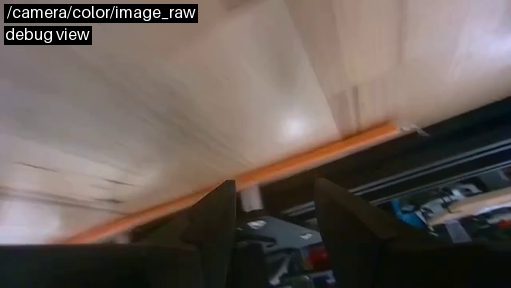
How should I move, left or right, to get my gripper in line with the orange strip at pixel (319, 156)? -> Easy: right.
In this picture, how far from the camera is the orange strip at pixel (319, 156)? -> Maybe 0.144 meters.
